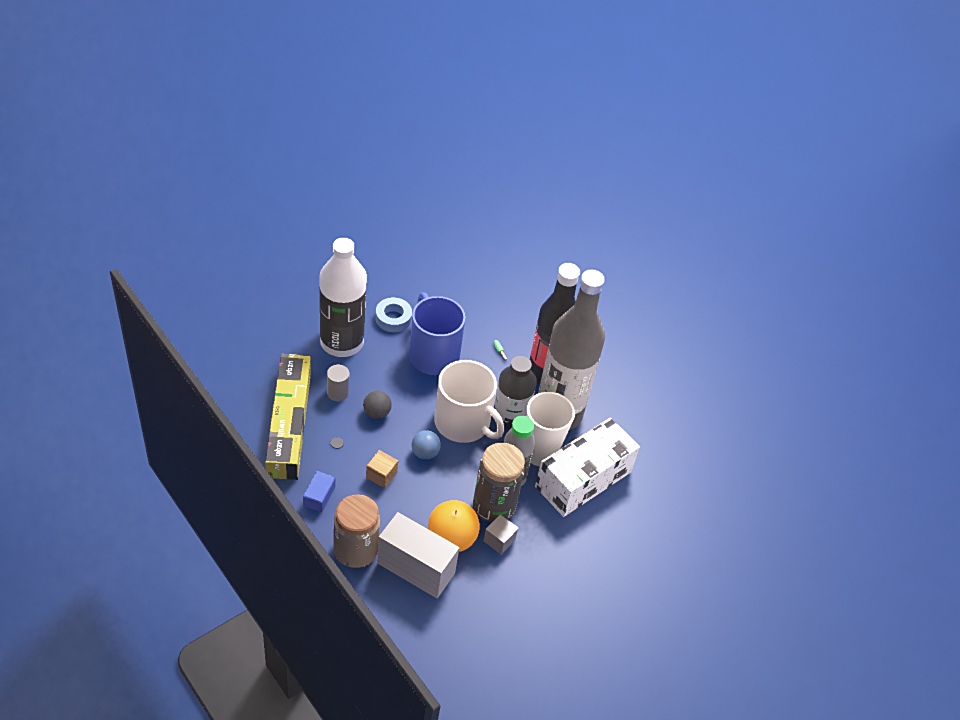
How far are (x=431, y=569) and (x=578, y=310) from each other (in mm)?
406

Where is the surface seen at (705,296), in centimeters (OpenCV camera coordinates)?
(38.5, -10.8, 202.2)

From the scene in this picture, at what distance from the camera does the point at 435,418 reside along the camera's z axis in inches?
70.29

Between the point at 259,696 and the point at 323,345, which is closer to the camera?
the point at 259,696

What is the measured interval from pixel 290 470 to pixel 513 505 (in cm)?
32.1

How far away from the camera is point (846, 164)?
2284 mm

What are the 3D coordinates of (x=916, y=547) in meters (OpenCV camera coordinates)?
(0.642, 0.276, 1.740)

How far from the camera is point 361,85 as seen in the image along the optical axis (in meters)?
2.287

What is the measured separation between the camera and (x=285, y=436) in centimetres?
170.2

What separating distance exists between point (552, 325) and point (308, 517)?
1.483 ft

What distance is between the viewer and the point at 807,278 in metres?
2.075

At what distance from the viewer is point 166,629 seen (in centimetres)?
154.1

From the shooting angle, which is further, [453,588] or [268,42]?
[268,42]

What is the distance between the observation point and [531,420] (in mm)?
1655

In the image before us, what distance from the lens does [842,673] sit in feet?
5.247

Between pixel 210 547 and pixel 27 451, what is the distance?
425 mm

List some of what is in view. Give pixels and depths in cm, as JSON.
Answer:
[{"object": "jar", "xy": [498, 482], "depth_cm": 161.3}, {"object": "ball", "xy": [426, 445], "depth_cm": 172.0}]

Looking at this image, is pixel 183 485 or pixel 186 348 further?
pixel 186 348
